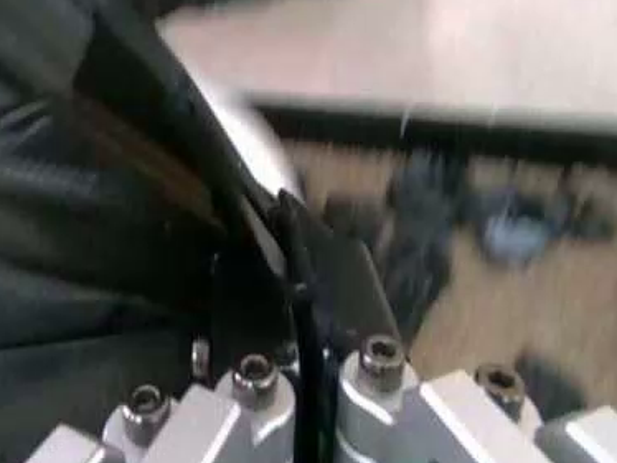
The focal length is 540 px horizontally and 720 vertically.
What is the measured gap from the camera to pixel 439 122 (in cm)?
54.7

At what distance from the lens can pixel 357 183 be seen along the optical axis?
1.958 ft

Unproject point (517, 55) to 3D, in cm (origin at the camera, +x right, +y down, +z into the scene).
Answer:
(17.0, -11.0, 47.6)

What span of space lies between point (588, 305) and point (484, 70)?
0.17 metres

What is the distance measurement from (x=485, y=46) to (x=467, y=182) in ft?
0.38

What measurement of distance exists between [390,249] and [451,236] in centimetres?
5.7

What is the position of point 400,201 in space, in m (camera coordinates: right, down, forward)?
(0.090, -0.023, 0.571)

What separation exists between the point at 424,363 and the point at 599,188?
8.14 inches

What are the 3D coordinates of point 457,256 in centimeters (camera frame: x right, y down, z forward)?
(13.7, 1.7, 53.5)

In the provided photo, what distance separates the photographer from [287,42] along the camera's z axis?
0.53 metres

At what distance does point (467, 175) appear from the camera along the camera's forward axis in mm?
564

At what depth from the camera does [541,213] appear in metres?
0.54

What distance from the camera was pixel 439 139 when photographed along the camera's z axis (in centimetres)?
56.3

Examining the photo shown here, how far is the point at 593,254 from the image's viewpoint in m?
0.52

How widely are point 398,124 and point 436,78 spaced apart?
0.06 metres

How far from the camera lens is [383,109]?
55.4cm

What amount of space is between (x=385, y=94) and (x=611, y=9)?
185 mm

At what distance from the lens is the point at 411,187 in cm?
57.4
